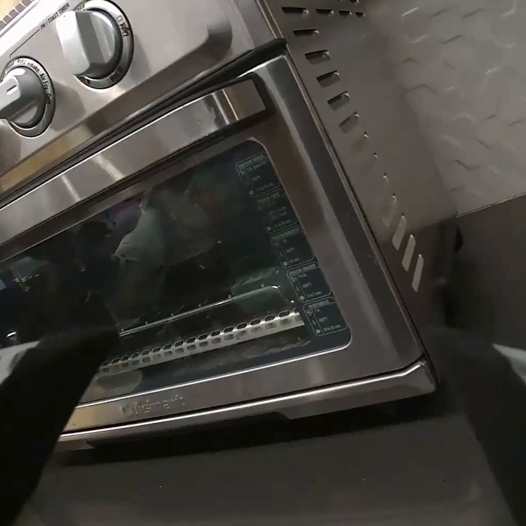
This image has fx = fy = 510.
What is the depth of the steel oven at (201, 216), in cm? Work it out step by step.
True span ≈ 31.8 cm
Edge pixels: (22, 24), (374, 400)
Span in pixels = √((374 − 22)² + (400 − 24)²) = 515 px
Distance from the camera = focal length × true span ÷ span in pixels = 510 × 31.8 ÷ 515 = 31.5 cm
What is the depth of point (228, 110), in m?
0.26
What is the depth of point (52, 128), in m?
0.32
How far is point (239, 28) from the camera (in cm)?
26.3
